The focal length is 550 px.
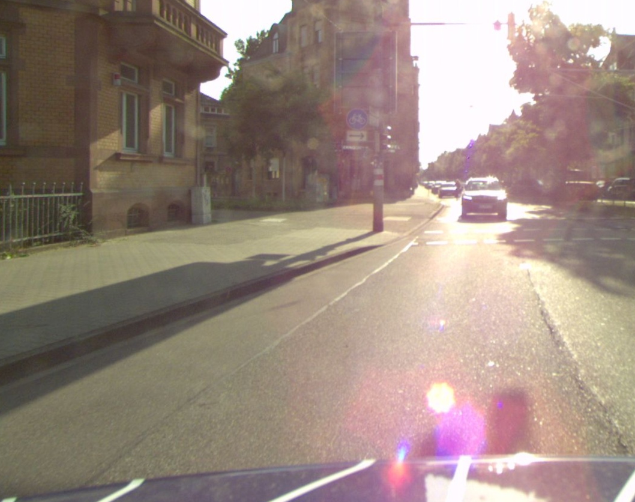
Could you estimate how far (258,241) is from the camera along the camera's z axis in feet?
44.8

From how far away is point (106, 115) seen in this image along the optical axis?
13.1m

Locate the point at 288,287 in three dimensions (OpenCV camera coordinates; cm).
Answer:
(-32, 52, 894)

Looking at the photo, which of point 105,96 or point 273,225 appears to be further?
point 273,225

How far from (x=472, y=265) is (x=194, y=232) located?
851cm

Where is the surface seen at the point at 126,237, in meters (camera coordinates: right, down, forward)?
(-3.99, -0.40, 13.97)

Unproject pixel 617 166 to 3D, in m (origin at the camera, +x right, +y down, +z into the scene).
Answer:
(31.68, -8.57, 51.54)

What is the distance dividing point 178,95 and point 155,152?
7.39ft

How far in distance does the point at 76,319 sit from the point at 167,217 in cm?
926

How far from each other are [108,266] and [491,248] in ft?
24.1

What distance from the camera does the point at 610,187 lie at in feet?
146

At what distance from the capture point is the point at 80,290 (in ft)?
27.7

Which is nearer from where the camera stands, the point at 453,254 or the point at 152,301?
the point at 152,301

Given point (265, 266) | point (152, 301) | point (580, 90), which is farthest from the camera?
point (580, 90)

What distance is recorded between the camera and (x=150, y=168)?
49.1 ft

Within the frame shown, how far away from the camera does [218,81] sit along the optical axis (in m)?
16.8

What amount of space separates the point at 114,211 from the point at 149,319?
720 centimetres

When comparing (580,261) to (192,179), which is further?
(192,179)

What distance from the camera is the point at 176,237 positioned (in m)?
14.6

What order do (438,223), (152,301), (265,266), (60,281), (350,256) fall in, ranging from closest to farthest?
(152,301) → (60,281) → (265,266) → (350,256) → (438,223)

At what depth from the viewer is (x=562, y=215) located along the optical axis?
2140 centimetres

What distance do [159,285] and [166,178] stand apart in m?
7.64

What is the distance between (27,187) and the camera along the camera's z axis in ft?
40.4
